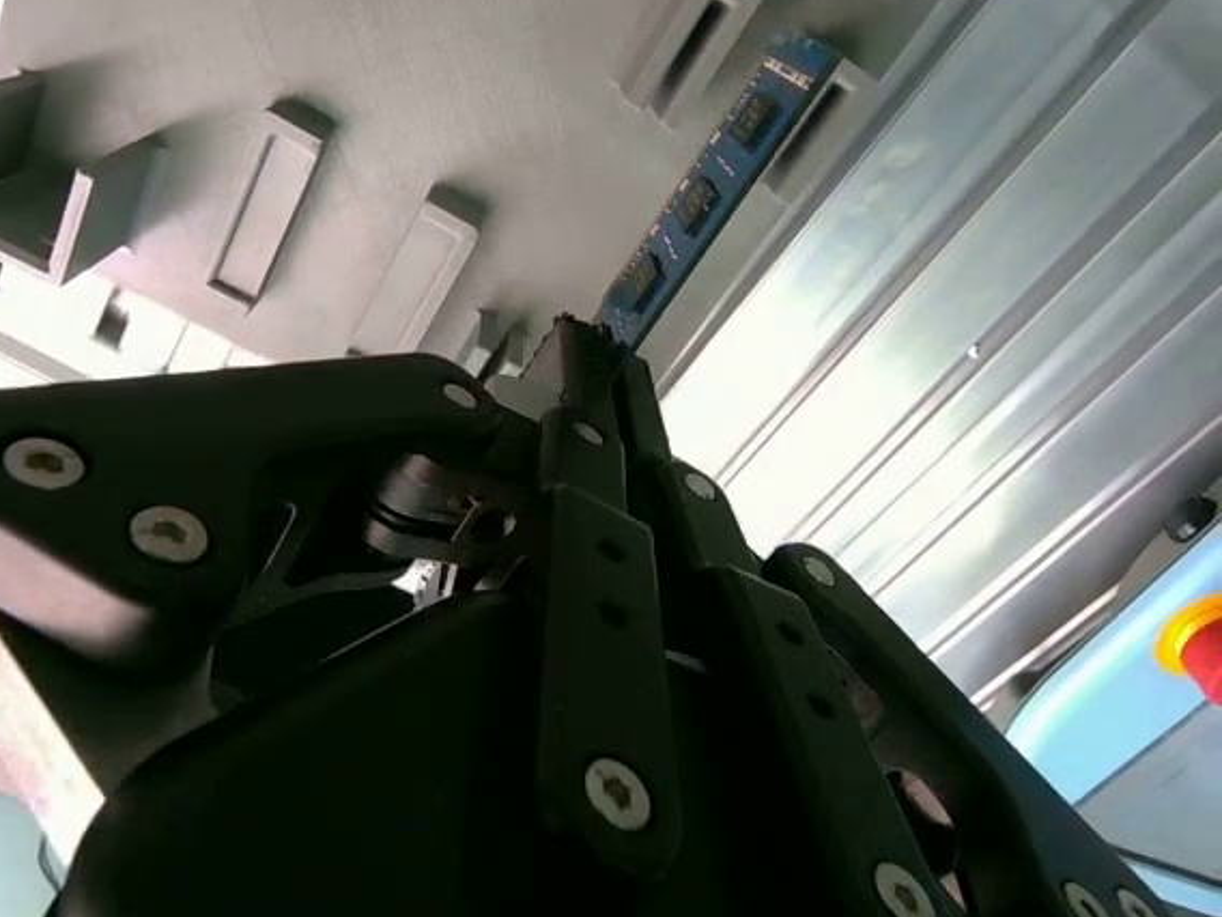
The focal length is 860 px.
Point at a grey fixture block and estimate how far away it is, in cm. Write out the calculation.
Position in the image: (287, 149)
Opposite edges: (227, 295), (303, 106)
Span in the image = sqrt((303 - 227)^2 + (295 - 106)^2) = 204 px
Actual span: about 5.8 cm
Distance = focal length * actual span / span in the image = 860 * 5.8 / 204 = 24.5 cm
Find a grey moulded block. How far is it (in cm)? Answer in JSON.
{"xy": [39, 214], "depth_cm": 22.7}
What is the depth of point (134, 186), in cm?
23.6
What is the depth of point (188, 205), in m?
0.244
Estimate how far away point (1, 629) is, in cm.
7.2
